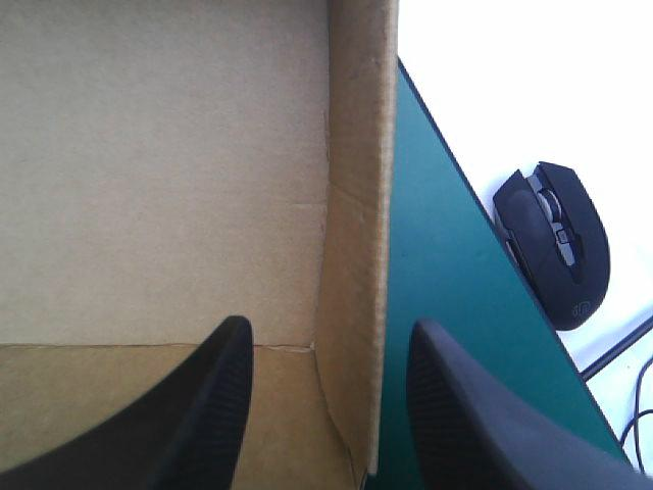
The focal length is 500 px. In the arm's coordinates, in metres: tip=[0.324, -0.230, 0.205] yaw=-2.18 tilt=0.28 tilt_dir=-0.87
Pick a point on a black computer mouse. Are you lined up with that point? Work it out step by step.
Black computer mouse: at (556, 246)
Where the gripper would land: (305, 248)
Gap right in the image ≈ 0.142 m
Gap up in the image ≈ 0.005 m
Image right, in the arm's axes = (cos(yaw), sin(yaw)) = (cos(-2.18), sin(-2.18)) = (-0.572, -0.820)
Image up, in the arm's axes = (-sin(yaw), cos(yaw)) = (0.820, -0.572)
Move = gap right * image right + gap up * image up = 0.142 * (-0.572, -0.820) + 0.005 * (0.820, -0.572) = (-0.077, -0.119) m
New position = tip + move = (0.324, -0.230) + (-0.077, -0.119) = (0.247, -0.349) m
Distance to move = sqrt((-0.077)^2 + (-0.119)^2) = 0.142 m
Lined up (within 0.02 m)? 0.142 >= 0.02, so no
